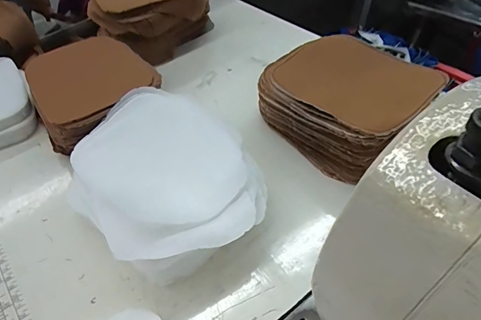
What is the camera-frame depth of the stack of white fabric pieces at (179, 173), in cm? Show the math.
Edges: (121, 98), (240, 237)
True span across the view ≈ 16.8 cm
Span in the image = √((240 - 121)² + (237 - 98)²) = 183 px
Focal length ≈ 370 px
Distance from the camera = focal length · true span / span in the image = 370 · 16.8 / 183 = 34.0 cm
